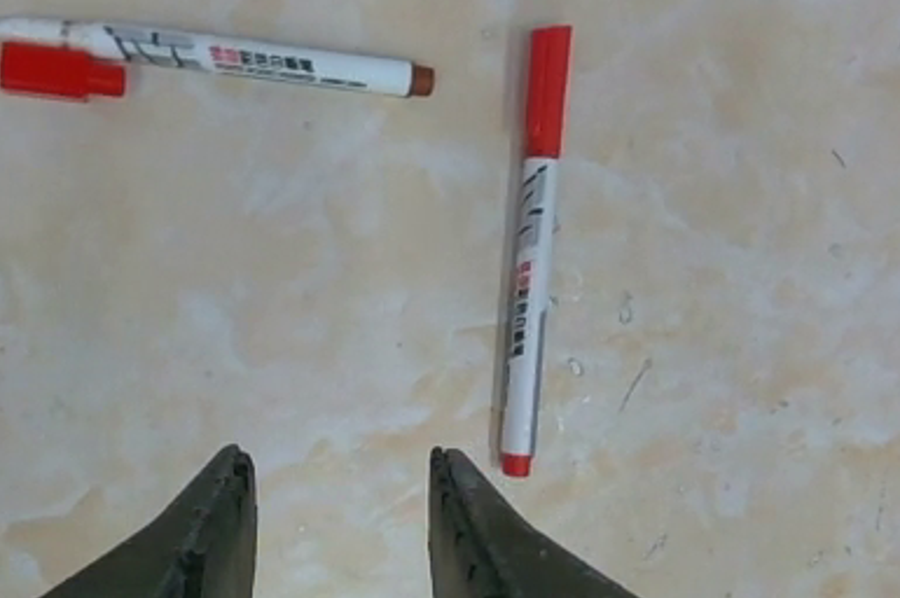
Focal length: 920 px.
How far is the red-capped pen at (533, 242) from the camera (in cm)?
28.2
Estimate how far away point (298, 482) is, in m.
0.285
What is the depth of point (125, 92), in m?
0.262
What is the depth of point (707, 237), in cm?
30.0
